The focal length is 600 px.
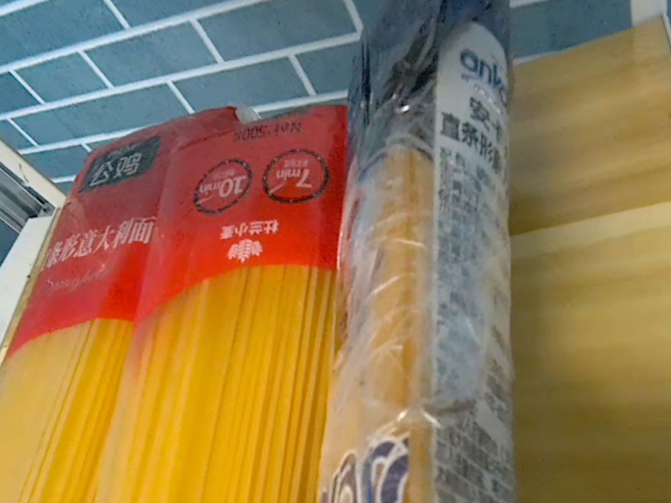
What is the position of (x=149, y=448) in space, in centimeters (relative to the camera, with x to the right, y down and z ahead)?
(-4.8, 4.9, 15.6)

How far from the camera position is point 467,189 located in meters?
0.123

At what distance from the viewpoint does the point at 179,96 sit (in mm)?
543

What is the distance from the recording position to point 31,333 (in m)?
0.222

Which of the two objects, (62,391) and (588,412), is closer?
(588,412)

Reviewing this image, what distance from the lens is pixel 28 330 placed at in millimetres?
224

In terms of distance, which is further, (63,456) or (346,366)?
(63,456)

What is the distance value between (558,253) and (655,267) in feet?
0.087

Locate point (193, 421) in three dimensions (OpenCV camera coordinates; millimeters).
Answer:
(-36, 42, 155)

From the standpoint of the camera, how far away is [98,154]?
10.81 inches

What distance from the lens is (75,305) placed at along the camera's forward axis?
0.216m

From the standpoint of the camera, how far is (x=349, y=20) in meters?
0.437

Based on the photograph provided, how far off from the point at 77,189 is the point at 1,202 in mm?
513

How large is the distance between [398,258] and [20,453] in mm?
144

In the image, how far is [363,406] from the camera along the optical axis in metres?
0.103

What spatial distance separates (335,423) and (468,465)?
2.6 centimetres

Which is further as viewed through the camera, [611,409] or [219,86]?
[219,86]
